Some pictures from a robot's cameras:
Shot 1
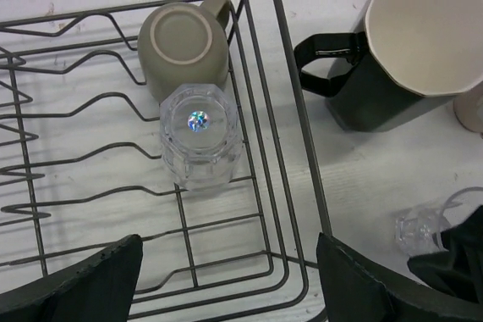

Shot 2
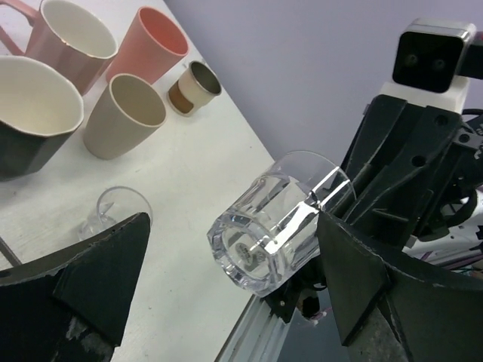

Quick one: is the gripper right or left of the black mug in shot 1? Left
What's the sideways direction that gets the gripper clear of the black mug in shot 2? Right
